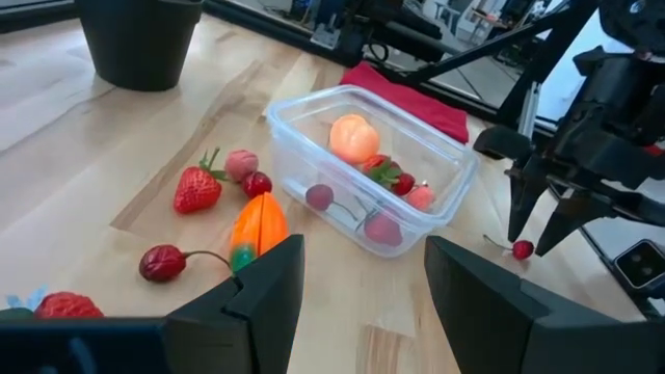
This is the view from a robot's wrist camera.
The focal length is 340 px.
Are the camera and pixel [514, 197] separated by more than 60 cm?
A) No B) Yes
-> A) No
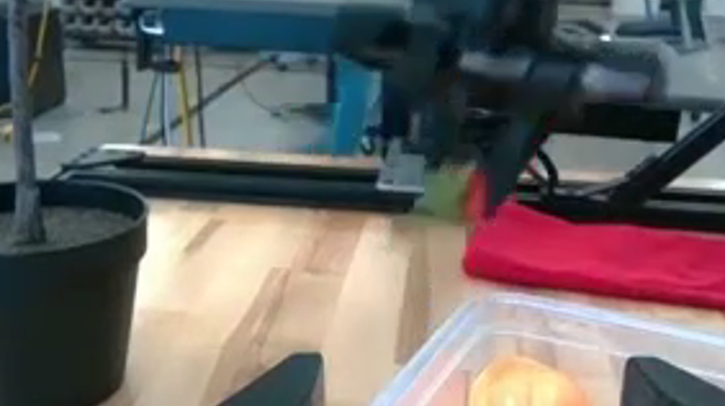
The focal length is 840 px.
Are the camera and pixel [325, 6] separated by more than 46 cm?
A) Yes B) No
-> A) Yes
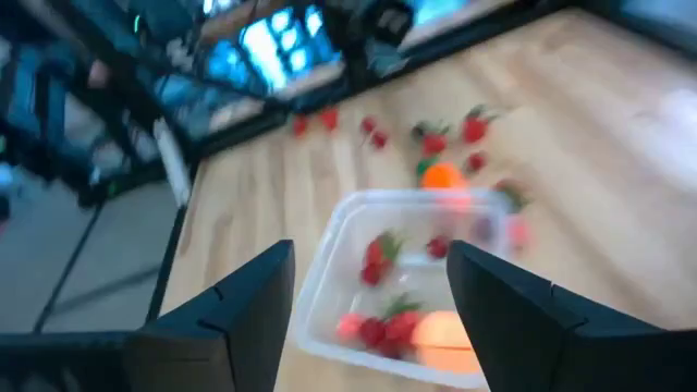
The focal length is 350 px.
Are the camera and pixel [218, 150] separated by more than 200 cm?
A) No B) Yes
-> A) No
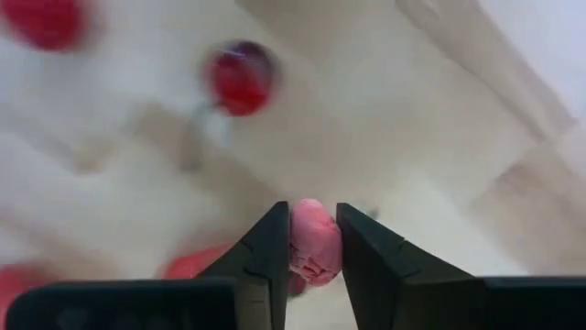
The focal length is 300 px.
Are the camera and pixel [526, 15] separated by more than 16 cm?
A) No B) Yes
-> A) No
